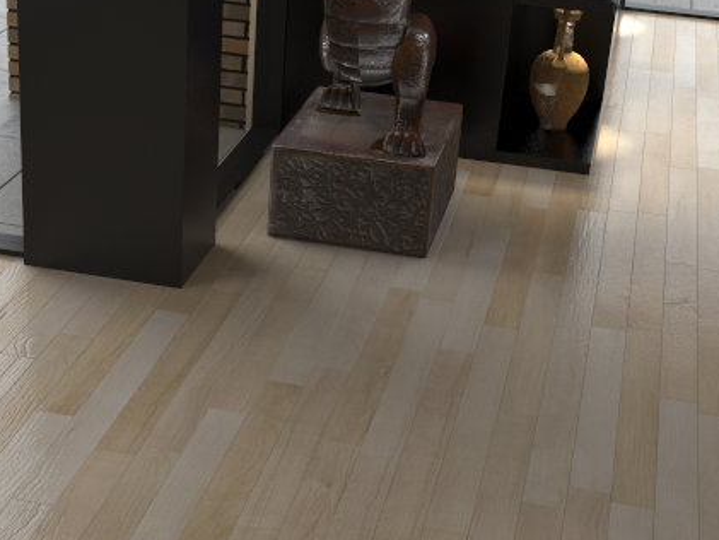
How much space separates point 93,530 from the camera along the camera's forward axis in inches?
127

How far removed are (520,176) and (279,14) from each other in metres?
1.05

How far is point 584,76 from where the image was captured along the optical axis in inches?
225

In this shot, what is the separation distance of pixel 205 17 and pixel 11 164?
751 mm

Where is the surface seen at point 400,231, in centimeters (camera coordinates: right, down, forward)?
(13, -12, 469)

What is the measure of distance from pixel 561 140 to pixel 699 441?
2135mm

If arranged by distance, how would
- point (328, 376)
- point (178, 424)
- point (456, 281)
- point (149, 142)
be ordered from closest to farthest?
1. point (178, 424)
2. point (328, 376)
3. point (149, 142)
4. point (456, 281)

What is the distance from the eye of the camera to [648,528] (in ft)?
11.2

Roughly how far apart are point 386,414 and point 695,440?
78 centimetres

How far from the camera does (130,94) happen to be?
418cm

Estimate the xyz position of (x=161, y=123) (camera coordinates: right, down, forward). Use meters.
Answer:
(-0.55, -0.41, 4.19)

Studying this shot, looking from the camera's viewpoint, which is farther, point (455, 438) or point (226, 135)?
point (226, 135)

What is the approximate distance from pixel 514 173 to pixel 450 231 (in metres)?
0.65

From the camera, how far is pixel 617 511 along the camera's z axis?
11.4 ft

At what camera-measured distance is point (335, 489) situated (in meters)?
3.46

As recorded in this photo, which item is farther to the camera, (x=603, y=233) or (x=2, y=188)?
(x=603, y=233)

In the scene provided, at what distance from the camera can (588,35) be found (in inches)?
240

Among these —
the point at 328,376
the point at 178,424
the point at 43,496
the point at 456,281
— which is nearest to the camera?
the point at 43,496

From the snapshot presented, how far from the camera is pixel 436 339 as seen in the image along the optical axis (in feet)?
13.8

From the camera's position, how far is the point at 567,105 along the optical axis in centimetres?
574

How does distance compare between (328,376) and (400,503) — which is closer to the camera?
(400,503)

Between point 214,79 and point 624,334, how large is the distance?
4.58 feet

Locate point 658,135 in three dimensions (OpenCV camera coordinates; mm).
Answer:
(1177, -527, 5996)
